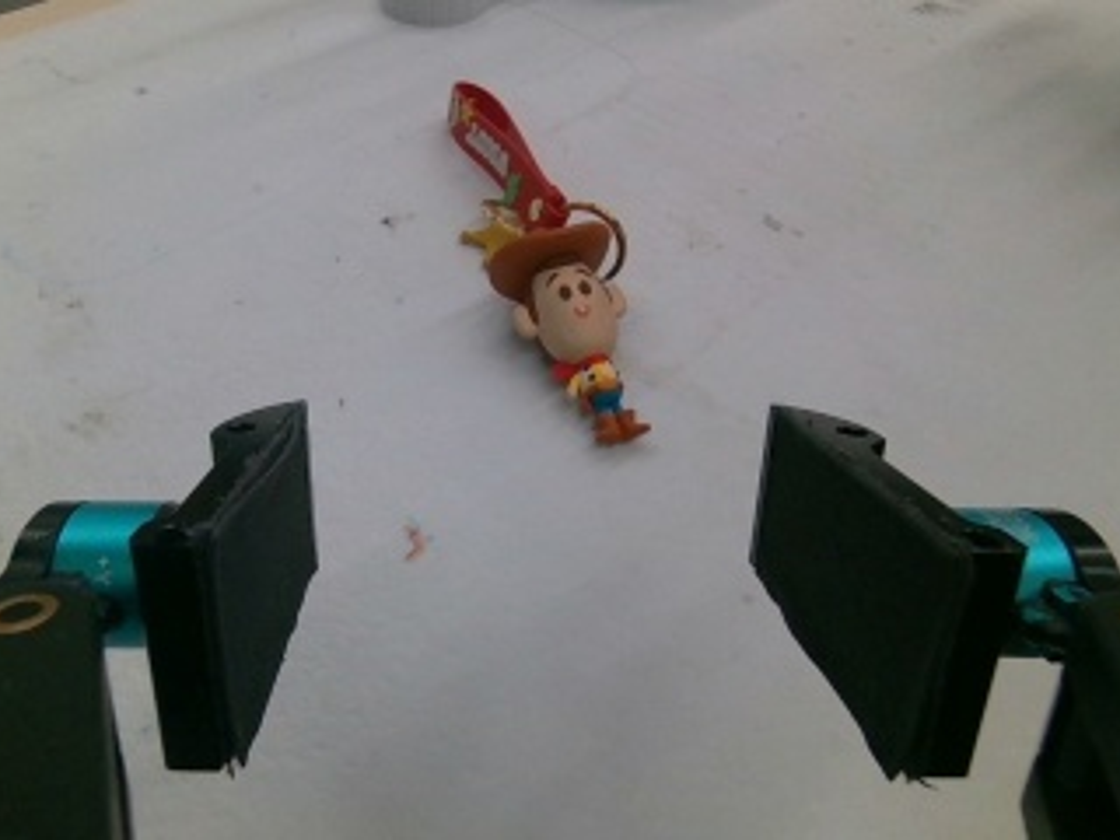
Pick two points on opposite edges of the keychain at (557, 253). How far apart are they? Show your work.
Physical span ≈ 4.2 cm
Opposite edges: (496, 289), (614, 221)
Span in pixels = √((614 − 496)² + (289 − 221)²) = 136 px
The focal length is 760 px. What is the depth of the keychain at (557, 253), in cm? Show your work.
Depth = focal length × physical span / span in pixels = 760 × 4.2 / 136 = 23.5 cm
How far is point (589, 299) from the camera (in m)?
0.23
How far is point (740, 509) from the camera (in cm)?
20.9
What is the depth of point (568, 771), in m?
0.17
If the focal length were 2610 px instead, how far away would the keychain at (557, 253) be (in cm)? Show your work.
Depth = focal length × physical span / span in pixels = 2610 × 4.2 / 136 = 80.6 cm
